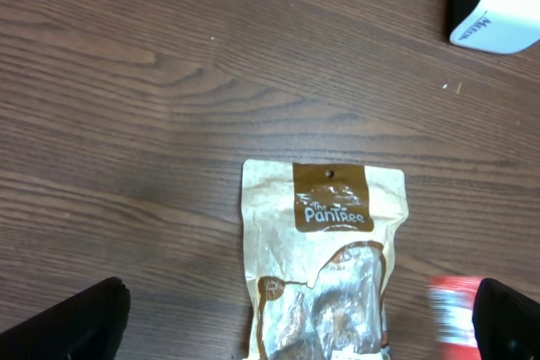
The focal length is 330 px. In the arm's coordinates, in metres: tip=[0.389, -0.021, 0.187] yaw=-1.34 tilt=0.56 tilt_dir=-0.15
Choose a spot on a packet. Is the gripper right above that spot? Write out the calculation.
Packet: pixel (326, 210)
Where the gripper would land: (245, 233)
Offset right in the picture ≈ 0.071 m
Offset up in the picture ≈ 0.021 m
Picture right, in the arm's axes = (cos(yaw), sin(yaw)) = (cos(-1.34), sin(-1.34)) = (0.229, -0.973)
Picture up, in the arm's axes = (-sin(yaw), cos(yaw)) = (0.973, 0.229)
Move = offset right × picture right + offset up × picture up = 0.071 × (0.229, -0.973) + 0.021 × (0.973, 0.229) = (0.037, -0.064) m
Target = tip + move = (0.389, -0.021) + (0.037, -0.064) = (0.426, -0.085) m
Length of the move = √(0.037² + (-0.064)²) = 0.074 m
Lined up (within 0.02 m)? 0.074 ≥ 0.02, so no
